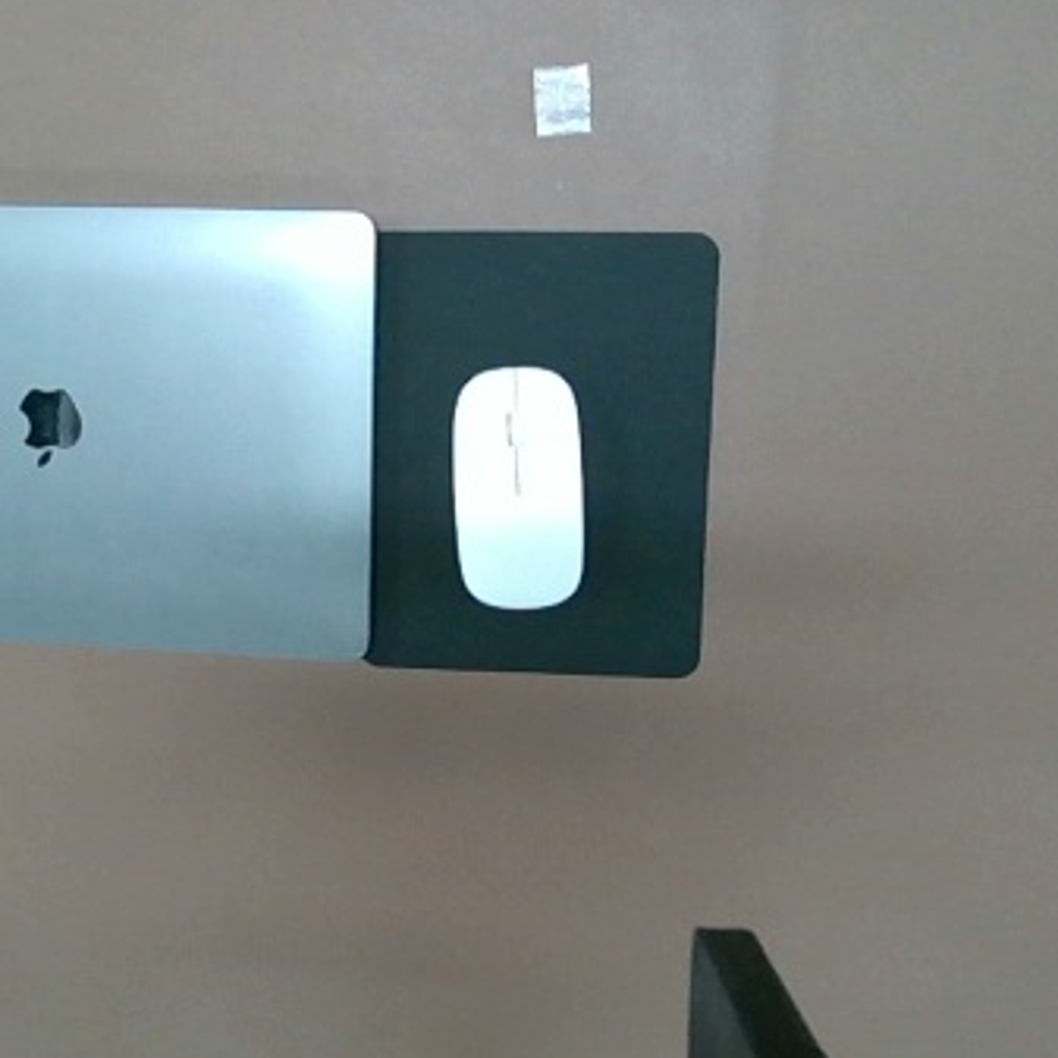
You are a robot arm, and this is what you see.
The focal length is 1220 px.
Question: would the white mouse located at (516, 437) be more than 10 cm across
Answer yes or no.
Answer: no

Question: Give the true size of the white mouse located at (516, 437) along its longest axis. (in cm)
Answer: ~11.1 cm

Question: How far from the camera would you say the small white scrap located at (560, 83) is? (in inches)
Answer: ~20.9 in

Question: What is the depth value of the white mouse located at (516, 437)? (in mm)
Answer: ~555 mm

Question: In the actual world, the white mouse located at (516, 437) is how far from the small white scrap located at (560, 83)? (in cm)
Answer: ~15.7 cm

